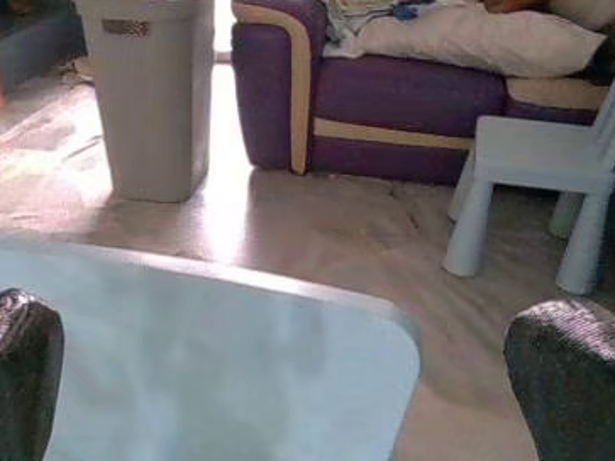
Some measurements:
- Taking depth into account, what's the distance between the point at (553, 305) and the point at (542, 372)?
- 1.2 cm
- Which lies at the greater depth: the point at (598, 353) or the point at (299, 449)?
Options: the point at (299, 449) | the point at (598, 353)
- the point at (299, 449)
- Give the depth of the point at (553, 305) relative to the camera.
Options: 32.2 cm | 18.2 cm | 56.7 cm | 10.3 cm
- 10.3 cm
